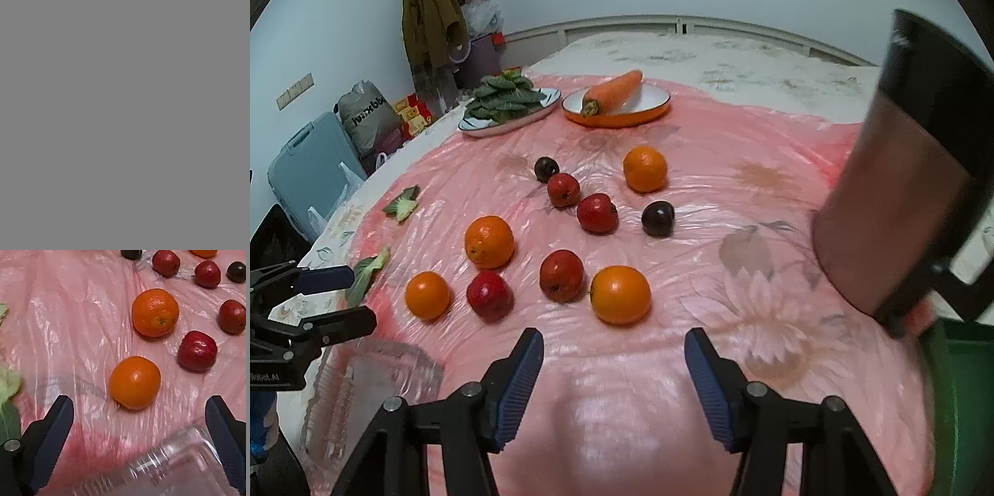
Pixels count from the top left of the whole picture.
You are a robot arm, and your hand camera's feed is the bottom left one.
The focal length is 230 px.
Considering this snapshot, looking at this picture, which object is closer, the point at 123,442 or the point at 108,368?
the point at 123,442

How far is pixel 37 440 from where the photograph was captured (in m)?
0.082

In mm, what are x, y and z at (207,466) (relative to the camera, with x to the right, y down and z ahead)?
(61, 72, 154)

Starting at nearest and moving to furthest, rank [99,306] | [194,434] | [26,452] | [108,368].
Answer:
[26,452], [194,434], [108,368], [99,306]

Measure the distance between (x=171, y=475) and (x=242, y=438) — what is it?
0.308 feet

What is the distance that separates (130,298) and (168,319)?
5.2 cm

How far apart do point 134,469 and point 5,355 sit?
144 mm

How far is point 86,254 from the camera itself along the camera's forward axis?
0.813 ft

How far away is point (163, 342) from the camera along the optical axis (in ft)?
0.670

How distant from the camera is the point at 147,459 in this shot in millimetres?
157

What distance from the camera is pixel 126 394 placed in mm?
166

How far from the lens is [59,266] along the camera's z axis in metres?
0.234

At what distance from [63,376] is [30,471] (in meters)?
0.119

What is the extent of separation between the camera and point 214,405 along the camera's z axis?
0.102 metres

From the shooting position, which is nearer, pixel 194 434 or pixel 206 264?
pixel 194 434

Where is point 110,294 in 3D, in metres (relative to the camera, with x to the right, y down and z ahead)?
(-0.014, -0.079, 0.222)

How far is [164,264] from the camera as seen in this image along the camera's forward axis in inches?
9.28
